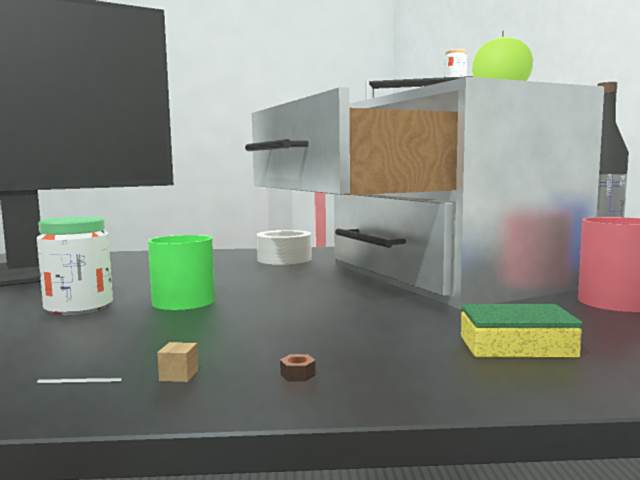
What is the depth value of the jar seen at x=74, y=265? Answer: 62.3 cm from the camera.
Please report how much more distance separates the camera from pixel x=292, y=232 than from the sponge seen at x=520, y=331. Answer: About 54.2 cm further away.
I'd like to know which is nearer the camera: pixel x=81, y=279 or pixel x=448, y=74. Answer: Pixel x=81, y=279, it seems.
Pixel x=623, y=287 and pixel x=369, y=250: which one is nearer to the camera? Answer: Pixel x=623, y=287, I think.
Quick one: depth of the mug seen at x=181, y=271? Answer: 64.6 cm, roughly.
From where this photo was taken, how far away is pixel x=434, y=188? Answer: About 62.2 cm.
